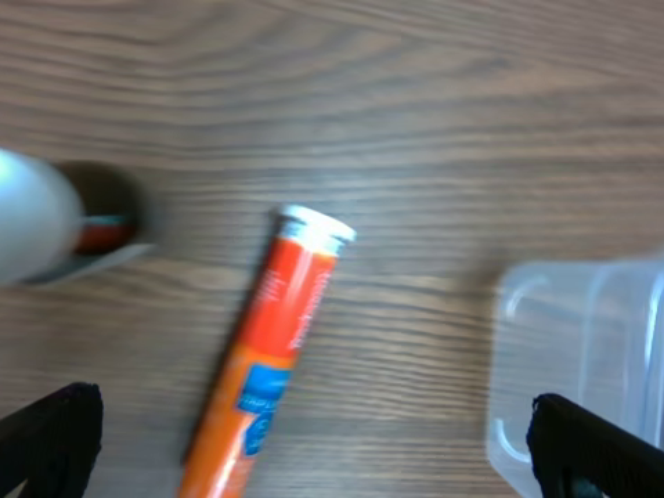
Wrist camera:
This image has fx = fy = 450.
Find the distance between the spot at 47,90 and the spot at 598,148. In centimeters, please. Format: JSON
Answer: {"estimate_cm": 28}
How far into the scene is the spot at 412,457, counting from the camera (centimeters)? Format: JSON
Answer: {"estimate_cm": 23}
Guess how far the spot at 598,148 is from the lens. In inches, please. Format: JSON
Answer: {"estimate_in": 10}
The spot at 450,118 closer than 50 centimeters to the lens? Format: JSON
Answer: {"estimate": true}
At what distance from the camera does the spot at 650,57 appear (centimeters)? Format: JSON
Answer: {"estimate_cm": 26}
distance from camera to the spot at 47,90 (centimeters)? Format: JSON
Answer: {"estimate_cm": 19}
